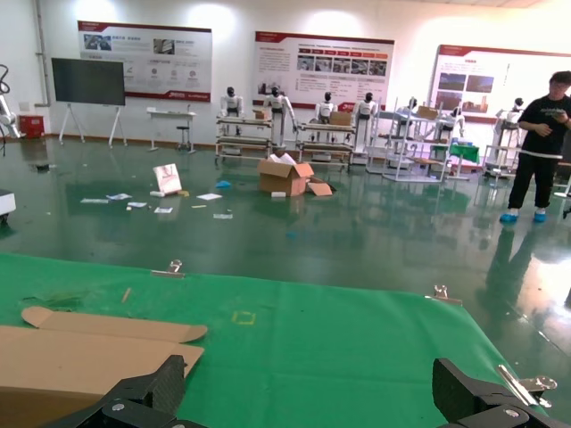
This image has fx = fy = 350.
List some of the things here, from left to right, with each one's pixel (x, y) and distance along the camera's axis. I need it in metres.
- brown cardboard box: [57, 368]; 0.426 m
- black display screen: [96, 82]; 7.068 m
- white standing desk: [154, 114]; 7.566 m
- wall poster board: [159, 61]; 7.275 m
- brown cardboard box: [274, 176]; 4.504 m
- wall poster board: [303, 67]; 7.262 m
- brown cardboard box: [343, 119]; 6.764 m
- wall poster board: [484, 81]; 6.654 m

